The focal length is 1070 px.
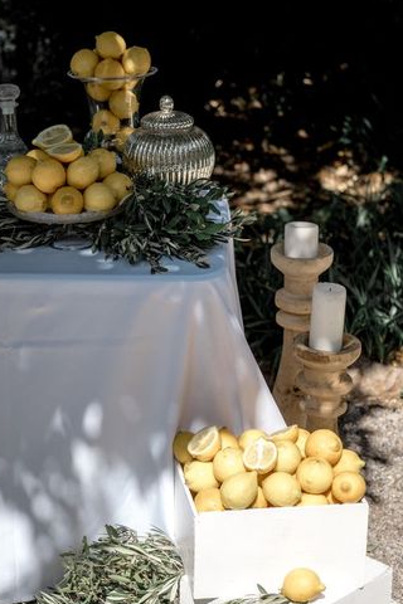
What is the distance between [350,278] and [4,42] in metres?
3.12

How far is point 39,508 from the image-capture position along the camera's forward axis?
8.83 feet

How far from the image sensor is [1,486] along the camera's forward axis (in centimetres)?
267

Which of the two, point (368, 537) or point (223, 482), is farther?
point (368, 537)

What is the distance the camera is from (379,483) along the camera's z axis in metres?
3.45

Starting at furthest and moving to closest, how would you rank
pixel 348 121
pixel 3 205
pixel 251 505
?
pixel 348 121
pixel 3 205
pixel 251 505

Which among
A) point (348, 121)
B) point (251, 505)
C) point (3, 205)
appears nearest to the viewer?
point (251, 505)

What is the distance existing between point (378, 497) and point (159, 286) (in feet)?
4.07

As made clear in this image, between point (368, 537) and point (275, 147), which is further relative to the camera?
point (275, 147)

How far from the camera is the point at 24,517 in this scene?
8.86ft

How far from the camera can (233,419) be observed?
8.96 feet

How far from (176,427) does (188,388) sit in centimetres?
10

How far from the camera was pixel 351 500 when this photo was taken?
247cm

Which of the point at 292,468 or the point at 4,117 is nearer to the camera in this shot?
the point at 292,468

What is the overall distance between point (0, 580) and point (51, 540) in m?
0.17

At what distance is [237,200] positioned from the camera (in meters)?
5.87

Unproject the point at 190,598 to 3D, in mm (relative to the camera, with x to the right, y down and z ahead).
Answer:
(-25, 692, 2514)

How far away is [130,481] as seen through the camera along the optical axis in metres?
2.69

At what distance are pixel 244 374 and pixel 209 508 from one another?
0.38m

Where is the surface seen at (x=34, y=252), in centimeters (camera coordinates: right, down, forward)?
(-42, -13, 270)

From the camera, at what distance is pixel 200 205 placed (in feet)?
9.20

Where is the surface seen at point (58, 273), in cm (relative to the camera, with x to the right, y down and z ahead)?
(-34, -7, 255)

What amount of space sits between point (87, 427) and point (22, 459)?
18 cm
